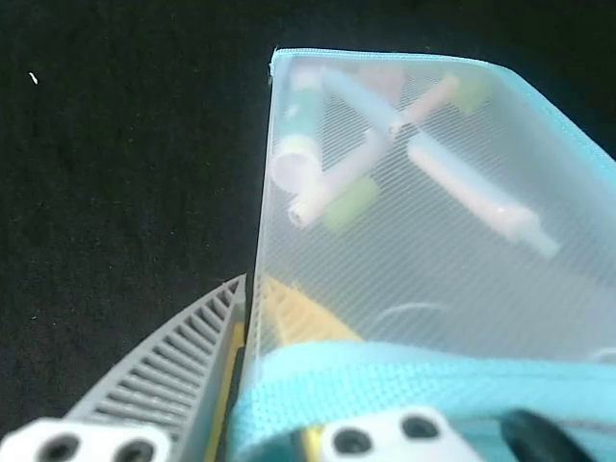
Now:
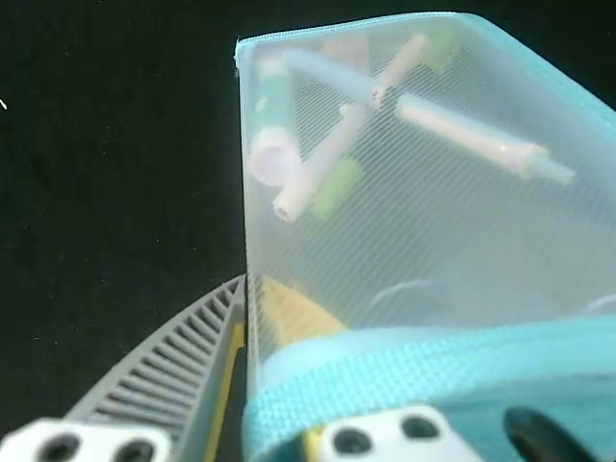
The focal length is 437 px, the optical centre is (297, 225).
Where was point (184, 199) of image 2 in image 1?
[204, 196]
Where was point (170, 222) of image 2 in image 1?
[187, 217]
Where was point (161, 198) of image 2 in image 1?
[181, 192]
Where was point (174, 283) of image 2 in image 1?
[183, 277]
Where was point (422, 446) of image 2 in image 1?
on the gripper
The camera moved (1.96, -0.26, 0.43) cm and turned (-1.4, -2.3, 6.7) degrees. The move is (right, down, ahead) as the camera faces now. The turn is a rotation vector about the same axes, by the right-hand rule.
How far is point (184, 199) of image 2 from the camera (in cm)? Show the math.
Same point in image 1: (204, 196)
Lens distortion: small
Corrected for the turn = (204, 196) rotated by (1.4, 2.3, -6.7) degrees = (219, 196)
Shift in x = 219 - 184 = 35 px
Pixels from centre = 219 - 297 = -78 px
Depth = (focal length × move right - pixels from centre × move ahead) / shift = (437 × 1.96 - (-78) × 0.43) / 35 = (856.52 - (-33.54)) / 35 = 890.06 / 35 = 25.4 cm
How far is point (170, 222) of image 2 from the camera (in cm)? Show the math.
Same point in image 1: (187, 217)
Lens distortion: small
Corrected for the turn = (187, 217) rotated by (1.4, 2.3, -6.7) degrees = (205, 218)
Shift in x = 205 - 170 = 35 px
Pixels from centre = 205 - 297 = -92 px
Depth = (focal length × move right - pixels from centre × move ahead) / shift = (437 × 1.96 - (-92) × 0.43) / 35 = (856.52 - (-39.56)) / 35 = 896.08 / 35 = 25.6 cm
